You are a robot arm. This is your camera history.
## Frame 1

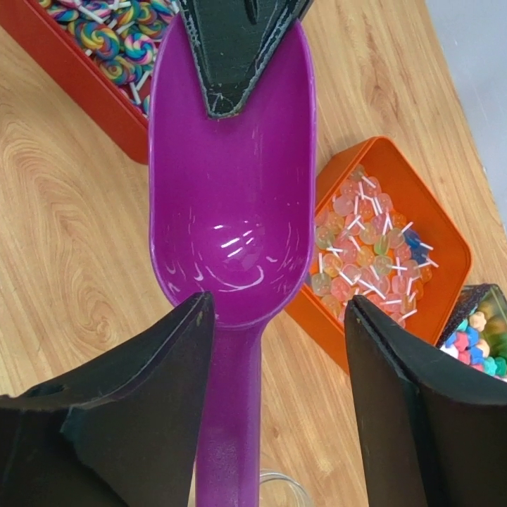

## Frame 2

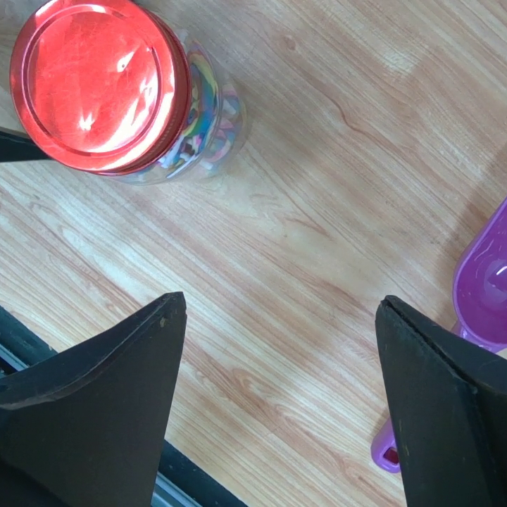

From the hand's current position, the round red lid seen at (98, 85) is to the left.
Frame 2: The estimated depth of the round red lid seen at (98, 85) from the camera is 14.7 cm.
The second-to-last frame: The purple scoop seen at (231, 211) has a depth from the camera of 17.2 cm.
